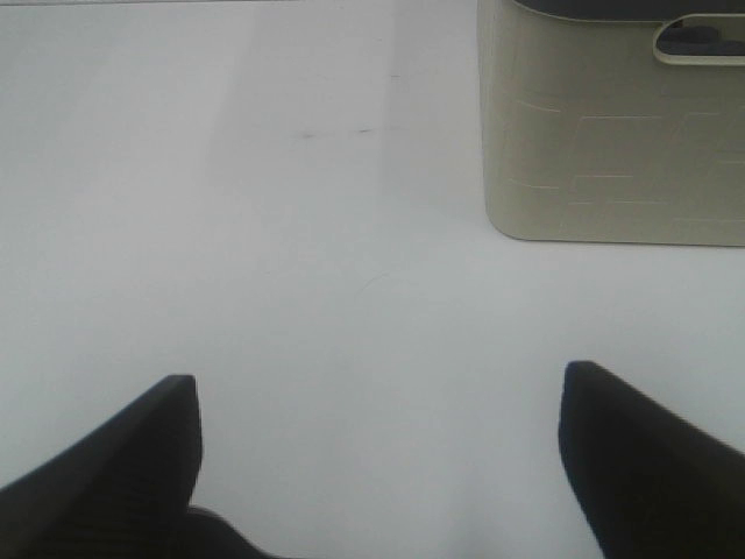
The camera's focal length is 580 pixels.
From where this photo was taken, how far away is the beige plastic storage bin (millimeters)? 343
